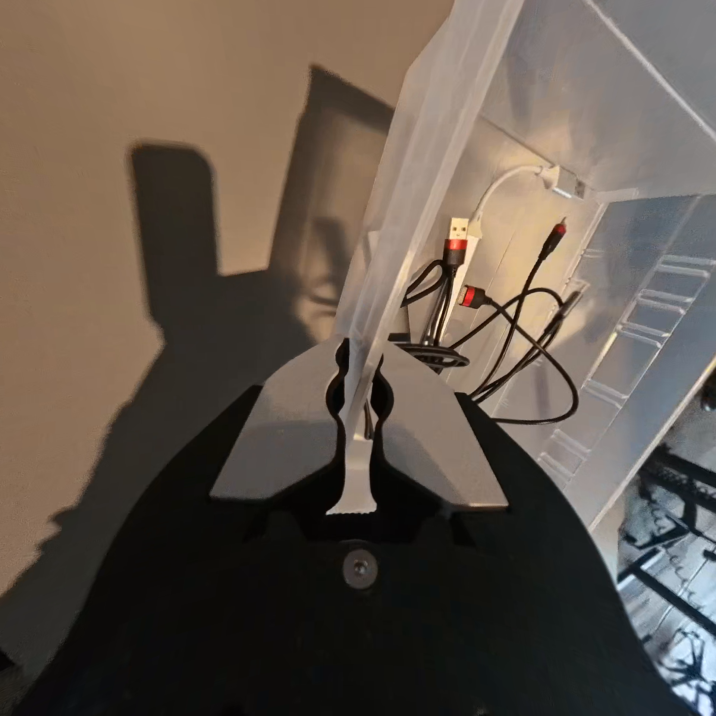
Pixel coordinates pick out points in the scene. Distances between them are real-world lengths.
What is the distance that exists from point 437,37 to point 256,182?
0.15m

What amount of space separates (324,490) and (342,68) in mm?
299

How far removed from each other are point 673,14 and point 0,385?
42.1 cm

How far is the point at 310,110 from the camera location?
0.753 ft

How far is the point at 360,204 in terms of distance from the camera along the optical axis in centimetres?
25.9

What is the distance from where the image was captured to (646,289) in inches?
8.37

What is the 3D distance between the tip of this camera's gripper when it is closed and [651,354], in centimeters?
20.5

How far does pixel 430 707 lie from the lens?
0.04 meters

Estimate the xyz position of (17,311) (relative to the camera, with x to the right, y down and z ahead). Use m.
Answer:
(-0.227, -0.031, 0.200)

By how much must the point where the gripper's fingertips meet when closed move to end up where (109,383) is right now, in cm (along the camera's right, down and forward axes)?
(-18.9, 2.7, 8.3)

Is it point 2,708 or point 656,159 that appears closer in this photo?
point 656,159

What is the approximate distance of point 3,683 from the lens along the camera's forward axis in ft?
0.86

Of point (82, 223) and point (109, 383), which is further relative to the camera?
point (109, 383)

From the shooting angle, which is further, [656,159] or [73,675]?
[656,159]

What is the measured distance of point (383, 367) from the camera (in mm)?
107

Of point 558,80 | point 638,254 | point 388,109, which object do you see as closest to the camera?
point 558,80

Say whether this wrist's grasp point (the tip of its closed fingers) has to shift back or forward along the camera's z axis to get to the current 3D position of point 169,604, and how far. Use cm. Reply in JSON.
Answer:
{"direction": "back", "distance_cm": 9.9}

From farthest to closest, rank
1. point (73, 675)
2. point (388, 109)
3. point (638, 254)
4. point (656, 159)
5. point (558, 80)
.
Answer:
point (388, 109) → point (638, 254) → point (656, 159) → point (558, 80) → point (73, 675)

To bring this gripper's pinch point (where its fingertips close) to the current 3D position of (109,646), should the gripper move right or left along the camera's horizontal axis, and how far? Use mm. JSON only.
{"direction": "left", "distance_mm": 35}

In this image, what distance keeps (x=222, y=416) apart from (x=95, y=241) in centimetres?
21.0

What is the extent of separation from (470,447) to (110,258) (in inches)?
10.18

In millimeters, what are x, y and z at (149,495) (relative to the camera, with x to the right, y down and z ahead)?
(-44, 29, 63)

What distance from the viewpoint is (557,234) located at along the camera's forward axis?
291mm

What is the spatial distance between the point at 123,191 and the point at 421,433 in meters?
0.25

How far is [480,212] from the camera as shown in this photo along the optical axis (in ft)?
0.83

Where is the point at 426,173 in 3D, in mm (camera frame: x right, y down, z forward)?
(22, -60, 97)

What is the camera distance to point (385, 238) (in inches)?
4.98
